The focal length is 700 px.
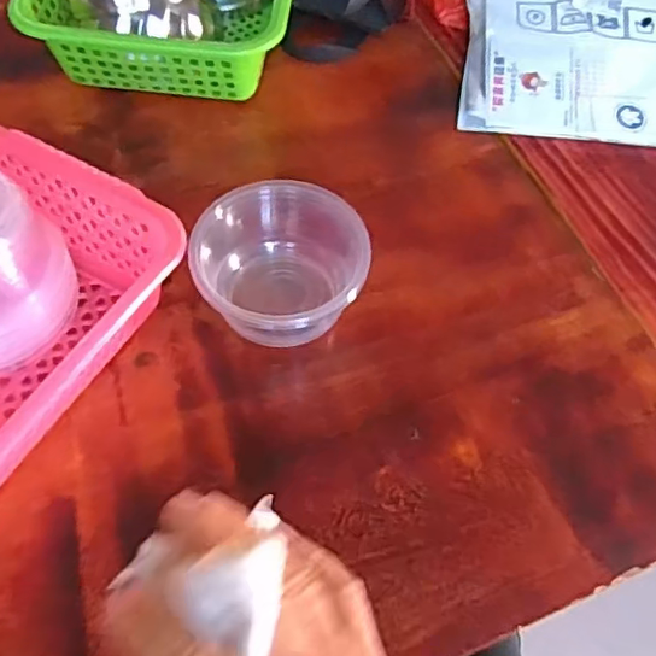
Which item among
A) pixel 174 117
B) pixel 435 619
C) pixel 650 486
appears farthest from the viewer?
pixel 174 117

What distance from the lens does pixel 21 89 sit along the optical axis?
2.038 ft

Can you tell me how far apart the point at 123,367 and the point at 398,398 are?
7.35 inches

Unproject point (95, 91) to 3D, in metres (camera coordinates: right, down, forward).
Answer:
(-0.205, -0.210, 0.613)

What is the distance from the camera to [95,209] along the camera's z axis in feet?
1.566

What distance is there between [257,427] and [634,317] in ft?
0.943

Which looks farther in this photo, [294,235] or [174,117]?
[174,117]

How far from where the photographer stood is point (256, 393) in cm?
47.2

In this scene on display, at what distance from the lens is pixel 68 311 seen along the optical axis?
49.3 centimetres

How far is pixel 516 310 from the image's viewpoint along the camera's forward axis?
510 millimetres

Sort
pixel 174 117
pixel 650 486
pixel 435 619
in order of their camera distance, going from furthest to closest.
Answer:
pixel 174 117, pixel 650 486, pixel 435 619

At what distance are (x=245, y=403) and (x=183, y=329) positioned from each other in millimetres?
72

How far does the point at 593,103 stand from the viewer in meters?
0.607

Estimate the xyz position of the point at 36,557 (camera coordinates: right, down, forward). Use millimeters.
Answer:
(-165, 130, 411)

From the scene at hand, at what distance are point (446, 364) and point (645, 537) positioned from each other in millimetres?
162

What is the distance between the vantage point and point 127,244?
480mm

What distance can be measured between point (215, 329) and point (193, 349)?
23 millimetres

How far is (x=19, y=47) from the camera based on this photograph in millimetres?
633

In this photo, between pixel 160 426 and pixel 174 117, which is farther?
pixel 174 117

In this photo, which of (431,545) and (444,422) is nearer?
(431,545)

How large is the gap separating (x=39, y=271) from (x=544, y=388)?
1.144 ft

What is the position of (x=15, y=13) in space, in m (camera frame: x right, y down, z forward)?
(-0.249, -0.250, 0.550)

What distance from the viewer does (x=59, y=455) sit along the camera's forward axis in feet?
1.452
